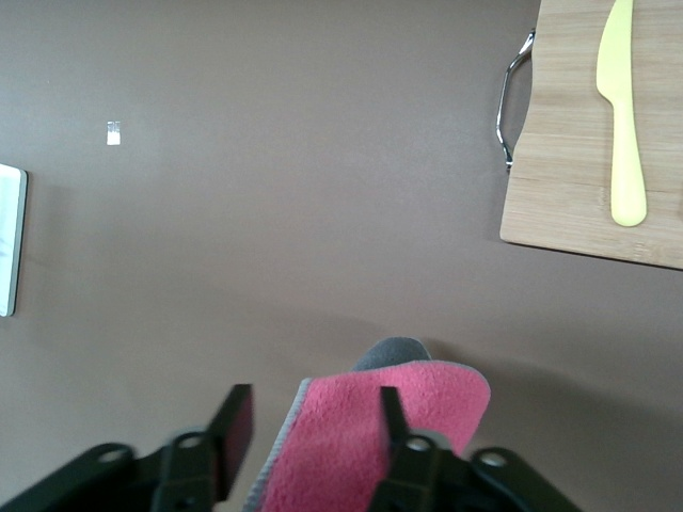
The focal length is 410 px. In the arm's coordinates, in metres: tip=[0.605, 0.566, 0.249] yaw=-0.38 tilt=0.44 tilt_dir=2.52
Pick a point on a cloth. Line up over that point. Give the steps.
Cloth: at (352, 447)
Spot straight below the gripper: (327, 400)
Error right in the picture ≈ 0.017 m
Error up in the picture ≈ -0.012 m
Picture right, in the arm's axes = (cos(yaw), sin(yaw)) = (cos(-0.38), sin(-0.38)) = (0.929, -0.371)
Picture up, in the arm's axes = (-sin(yaw), cos(yaw)) = (0.371, 0.929)
Move = error right · picture right + error up · picture up = 0.017 · (0.929, -0.371) + (-0.012) · (0.371, 0.929) = (0.011, -0.017) m
Goal = tip + move = (0.605, 0.566) + (0.011, -0.017) = (0.616, 0.549) m
Distance to move = √(0.011² + (-0.017)²) = 0.02025 m
Lined up before the move (within 0.02 m)? 0.02025 ≥ 0.02, so no
